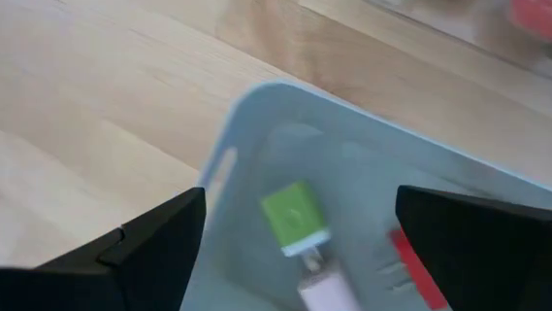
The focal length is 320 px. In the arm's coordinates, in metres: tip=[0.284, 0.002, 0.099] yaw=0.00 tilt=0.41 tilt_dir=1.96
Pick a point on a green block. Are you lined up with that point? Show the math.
Green block: at (295, 212)
Spot straight below the gripper: (317, 177)
Error right in the image ≈ -0.012 m
Error up in the image ≈ -0.019 m
Image right, in the arm's axes = (cos(yaw), sin(yaw)) = (cos(0.00), sin(0.00)) = (1.000, 0.000)
Image up, in the arm's axes = (-sin(yaw), cos(yaw)) = (0.000, 1.000)
Move = error right × image right + error up × image up = -0.012 × (1.000, 0.000) + (-0.019) × (0.000, 1.000) = (-0.012, -0.019) m
Goal = tip + move = (0.284, 0.002) + (-0.012, -0.019) = (0.272, -0.017) m
Length of the move = √((-0.012)² + (-0.019)²) = 0.022 m
Lined up (within 0.02 m)? 0.022 ≥ 0.02, so no
